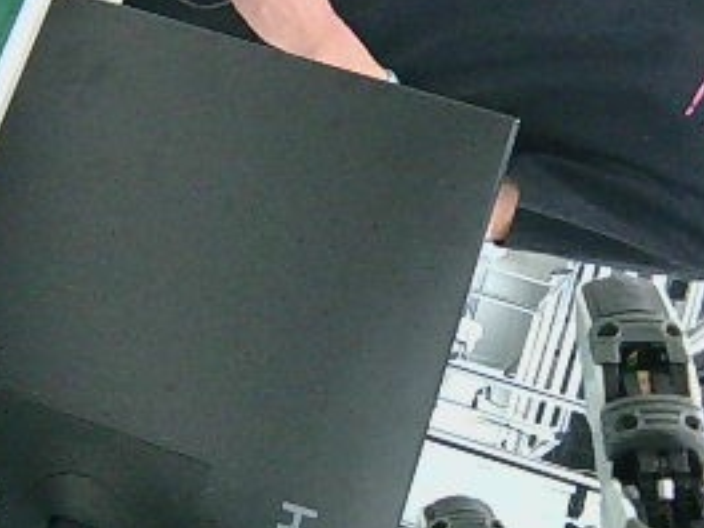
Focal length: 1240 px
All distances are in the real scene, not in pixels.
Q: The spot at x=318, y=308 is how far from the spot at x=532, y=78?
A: 30.0 inches
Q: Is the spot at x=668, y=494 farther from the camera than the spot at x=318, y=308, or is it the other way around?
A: The spot at x=318, y=308
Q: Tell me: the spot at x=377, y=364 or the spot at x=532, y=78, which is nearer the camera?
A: The spot at x=377, y=364
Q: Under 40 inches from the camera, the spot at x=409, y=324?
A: Yes
